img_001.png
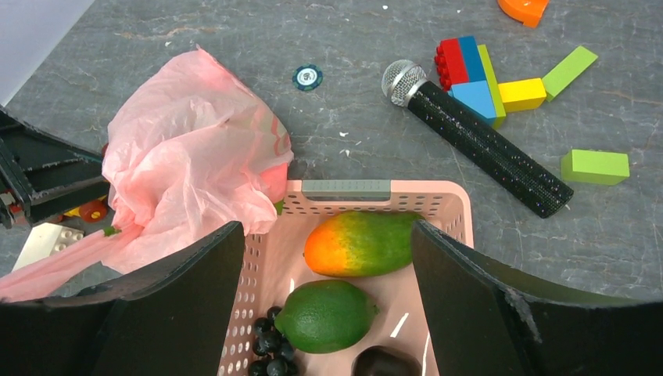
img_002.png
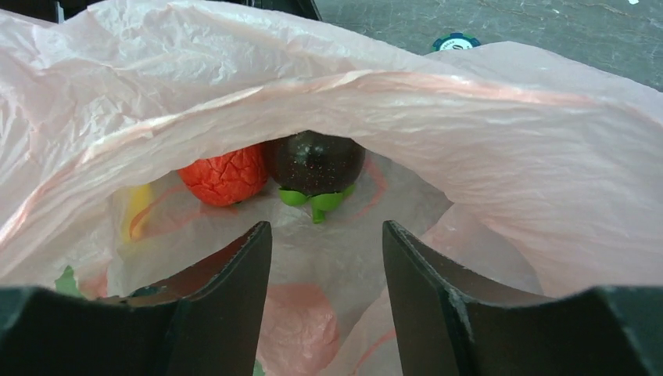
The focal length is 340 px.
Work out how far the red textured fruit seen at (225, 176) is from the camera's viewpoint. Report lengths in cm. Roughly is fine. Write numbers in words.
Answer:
twenty centimetres
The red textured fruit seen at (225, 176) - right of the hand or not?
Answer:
no
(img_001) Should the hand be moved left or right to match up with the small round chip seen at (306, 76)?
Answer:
left
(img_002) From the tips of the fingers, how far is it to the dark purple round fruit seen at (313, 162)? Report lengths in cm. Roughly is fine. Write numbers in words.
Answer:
five centimetres
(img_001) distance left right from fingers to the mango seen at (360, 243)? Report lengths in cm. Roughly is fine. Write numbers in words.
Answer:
right three centimetres
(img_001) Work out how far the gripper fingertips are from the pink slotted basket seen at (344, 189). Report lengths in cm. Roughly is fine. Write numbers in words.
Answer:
fifteen centimetres
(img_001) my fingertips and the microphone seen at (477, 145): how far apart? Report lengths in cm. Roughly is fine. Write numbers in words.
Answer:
twenty-six centimetres
